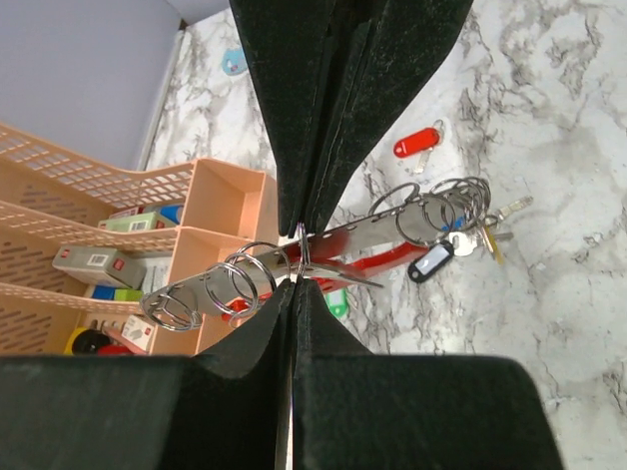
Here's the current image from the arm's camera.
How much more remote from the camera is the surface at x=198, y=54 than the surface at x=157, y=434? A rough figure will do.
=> about 66 cm
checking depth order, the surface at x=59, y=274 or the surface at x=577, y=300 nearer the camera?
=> the surface at x=577, y=300
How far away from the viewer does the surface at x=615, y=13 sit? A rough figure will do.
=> about 35 cm
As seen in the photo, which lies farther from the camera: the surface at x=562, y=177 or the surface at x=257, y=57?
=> the surface at x=562, y=177
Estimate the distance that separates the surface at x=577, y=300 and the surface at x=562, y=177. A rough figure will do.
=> about 11 cm
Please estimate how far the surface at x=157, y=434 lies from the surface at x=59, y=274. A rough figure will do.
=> about 61 cm
